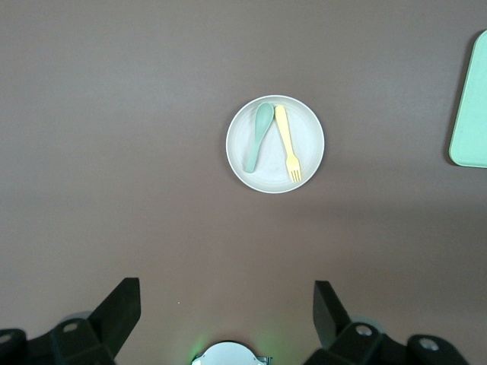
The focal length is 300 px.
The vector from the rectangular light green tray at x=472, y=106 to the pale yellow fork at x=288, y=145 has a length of 0.38 meters.
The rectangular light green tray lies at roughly 0.59 meters from the camera.
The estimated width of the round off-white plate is 0.20 meters.
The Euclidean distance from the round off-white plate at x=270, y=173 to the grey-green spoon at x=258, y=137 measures 0.08 meters.
